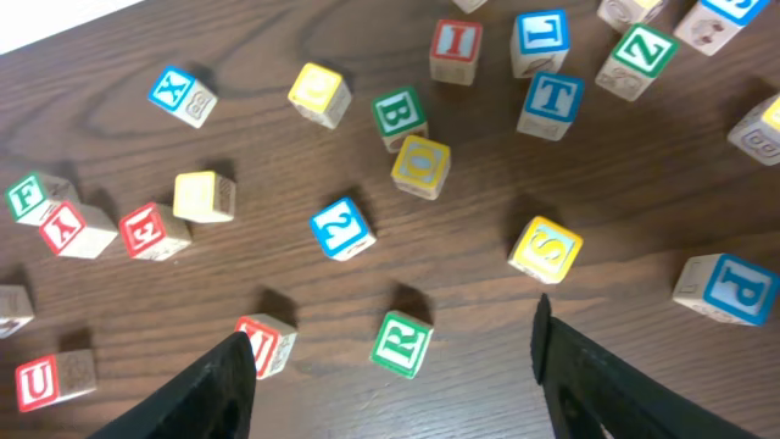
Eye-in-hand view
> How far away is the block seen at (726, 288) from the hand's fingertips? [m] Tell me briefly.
0.215 meters, roughly.
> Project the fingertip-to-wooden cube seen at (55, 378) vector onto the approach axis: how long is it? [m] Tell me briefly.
0.121 meters forward.
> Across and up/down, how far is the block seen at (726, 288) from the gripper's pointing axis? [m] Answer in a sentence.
Go 0.182 meters right and 0.050 meters down.
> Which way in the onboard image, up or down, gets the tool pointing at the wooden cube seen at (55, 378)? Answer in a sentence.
Camera frame says down.
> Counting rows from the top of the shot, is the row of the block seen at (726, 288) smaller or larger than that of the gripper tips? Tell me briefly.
The row number is smaller for the block seen at (726, 288).
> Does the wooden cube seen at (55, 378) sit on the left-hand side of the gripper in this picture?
Yep.
